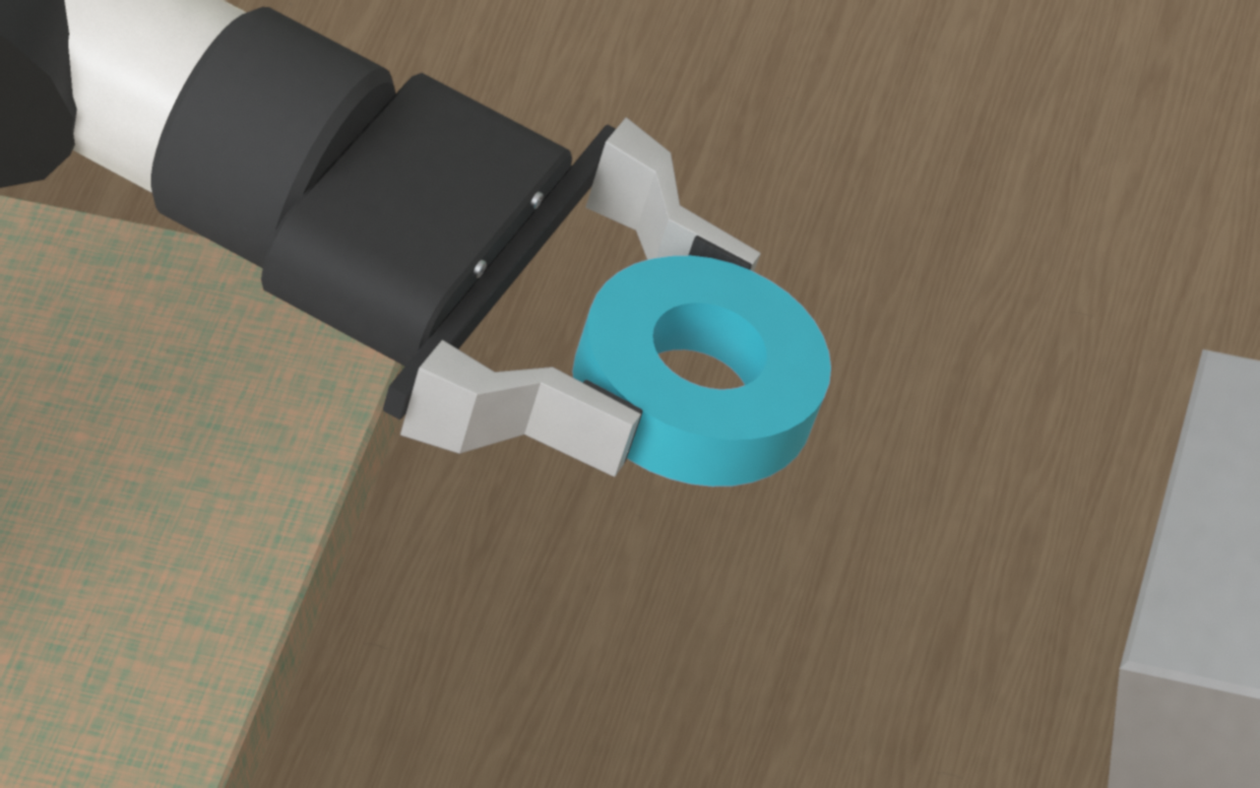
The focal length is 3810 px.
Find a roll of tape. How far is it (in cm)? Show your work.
Pixel: (725, 331)
Opposite edges: (584, 327), (816, 414)
Size in pixels = √((816 - 584)² + (414 - 327)²) = 248 px
Actual size ≈ 6.7 cm
Distance from the camera = focal length × actual size / size in pixels = 3810 × 6.7 / 248 = 102.9 cm
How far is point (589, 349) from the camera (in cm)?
102.6
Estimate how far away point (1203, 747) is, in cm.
227.0
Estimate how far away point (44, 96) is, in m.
1.043
